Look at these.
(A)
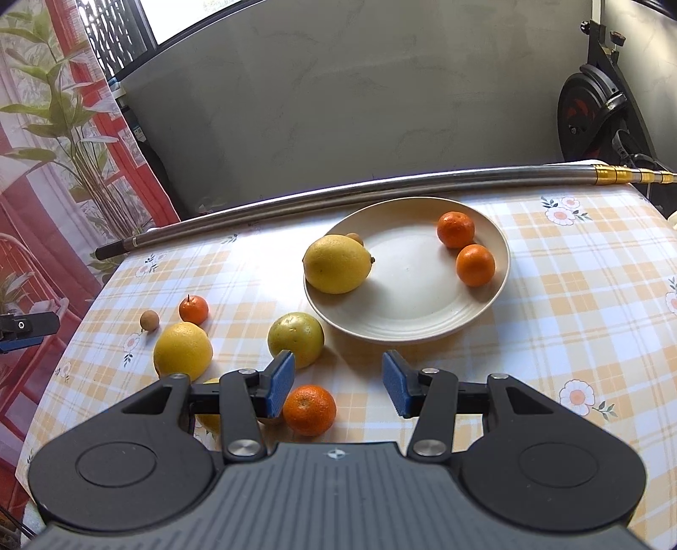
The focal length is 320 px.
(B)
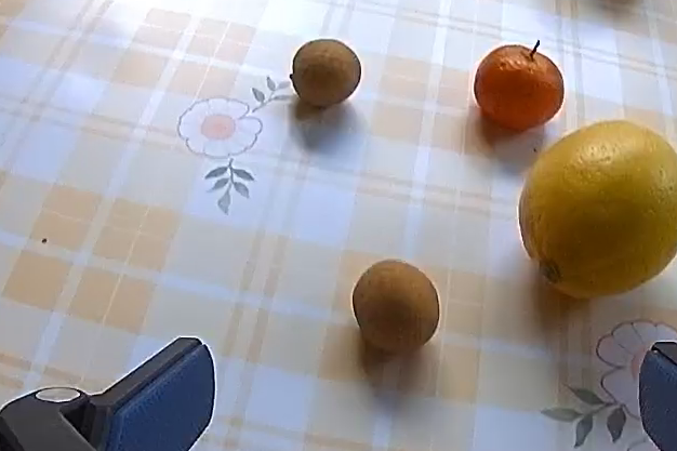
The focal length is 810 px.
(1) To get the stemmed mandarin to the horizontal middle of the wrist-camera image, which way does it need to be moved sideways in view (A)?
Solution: Right
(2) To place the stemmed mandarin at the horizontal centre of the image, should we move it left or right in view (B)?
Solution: Left
